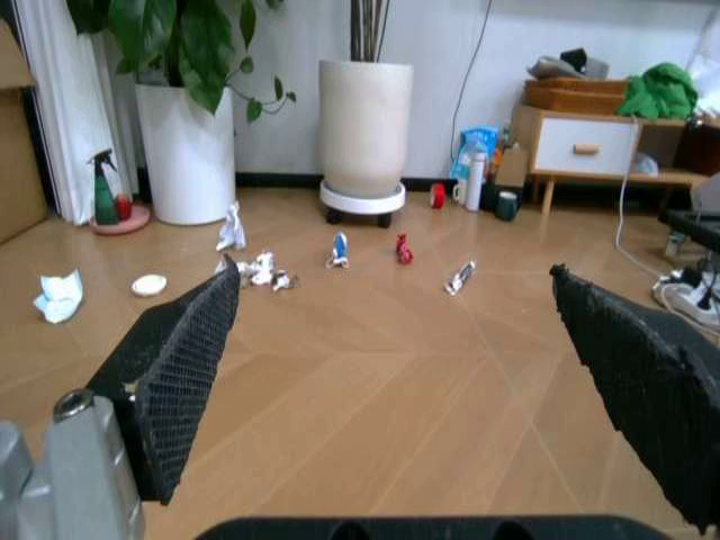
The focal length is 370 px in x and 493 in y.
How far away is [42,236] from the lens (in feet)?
4.34

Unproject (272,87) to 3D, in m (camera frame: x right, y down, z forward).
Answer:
(-0.432, -0.705, 1.822)

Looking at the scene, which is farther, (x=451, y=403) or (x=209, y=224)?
(x=209, y=224)

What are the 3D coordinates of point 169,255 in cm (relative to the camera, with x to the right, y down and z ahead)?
(-66.9, -4.6, 127.1)

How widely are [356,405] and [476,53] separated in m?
1.61

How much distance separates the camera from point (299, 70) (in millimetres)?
1810

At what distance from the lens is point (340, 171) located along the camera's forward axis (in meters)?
1.50

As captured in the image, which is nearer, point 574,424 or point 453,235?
point 574,424

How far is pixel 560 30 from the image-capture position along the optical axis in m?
1.82

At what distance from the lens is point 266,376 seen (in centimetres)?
83.1

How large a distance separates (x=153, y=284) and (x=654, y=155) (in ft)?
8.11

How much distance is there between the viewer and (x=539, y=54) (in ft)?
6.05

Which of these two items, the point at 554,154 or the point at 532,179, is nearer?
the point at 554,154

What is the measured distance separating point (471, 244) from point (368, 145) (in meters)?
0.51

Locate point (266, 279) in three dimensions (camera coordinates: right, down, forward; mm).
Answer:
(-294, 15, 1154)

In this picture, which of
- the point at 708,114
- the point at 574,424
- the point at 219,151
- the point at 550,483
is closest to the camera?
the point at 550,483

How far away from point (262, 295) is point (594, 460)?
882mm

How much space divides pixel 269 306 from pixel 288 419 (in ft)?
1.22

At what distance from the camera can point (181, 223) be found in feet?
4.85

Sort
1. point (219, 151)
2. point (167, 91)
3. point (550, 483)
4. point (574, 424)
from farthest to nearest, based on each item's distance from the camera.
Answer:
point (219, 151) > point (167, 91) > point (574, 424) > point (550, 483)

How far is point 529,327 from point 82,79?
5.465ft

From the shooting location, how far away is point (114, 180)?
4.715 feet

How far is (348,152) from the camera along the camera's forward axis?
57.28 inches
